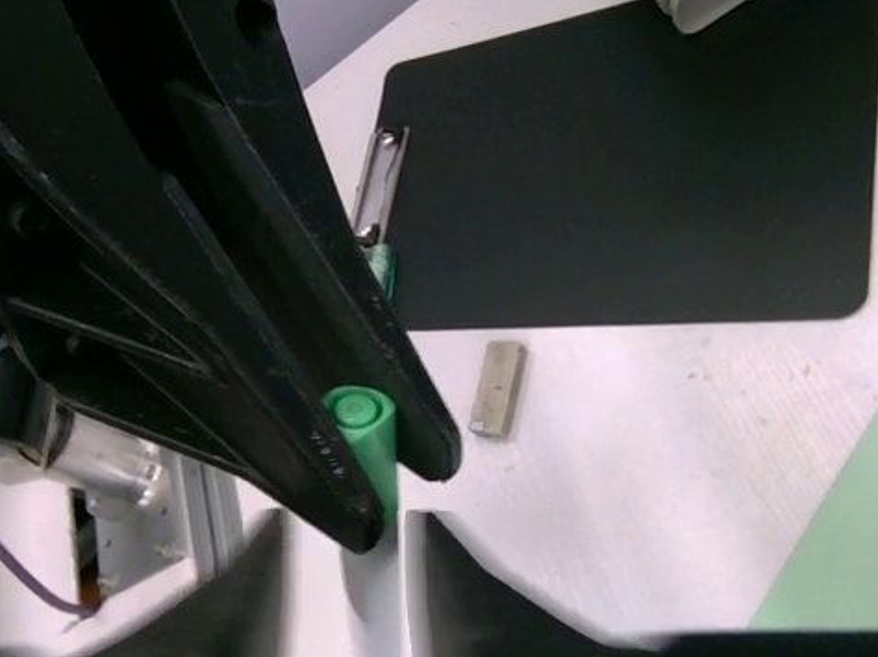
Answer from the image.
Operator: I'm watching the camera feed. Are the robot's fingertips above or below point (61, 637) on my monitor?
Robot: Above.
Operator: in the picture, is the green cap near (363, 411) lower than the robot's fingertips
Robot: No.
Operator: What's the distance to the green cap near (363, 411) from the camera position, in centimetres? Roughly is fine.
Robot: 12 centimeters.
